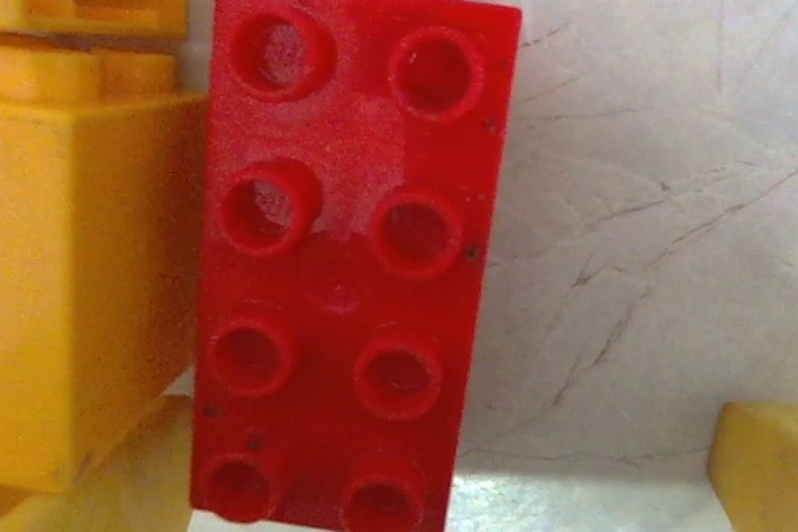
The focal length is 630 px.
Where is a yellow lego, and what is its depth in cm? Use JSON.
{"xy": [76, 156], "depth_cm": 5.7}
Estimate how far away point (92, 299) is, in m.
0.062
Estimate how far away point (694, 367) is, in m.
0.089
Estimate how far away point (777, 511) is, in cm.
7.8
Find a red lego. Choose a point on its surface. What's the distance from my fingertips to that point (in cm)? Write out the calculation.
Where the fingertips would meet: pixel (460, 429), depth ≈ 9.3 cm
Red lego: pixel (358, 98), depth ≈ 6.6 cm
Forward = object depth - fingertip depth = 6.6 - 9.3 = -2.7 cm
Right of the fingertips ≈ -1.1 cm
Down from the fingertips ≈ -4.5 cm
Straight-line distance = √(forward² + right² + down²) = √((-2.7)² + (-1.1)² + (-4.5)²) = 5.4 cm
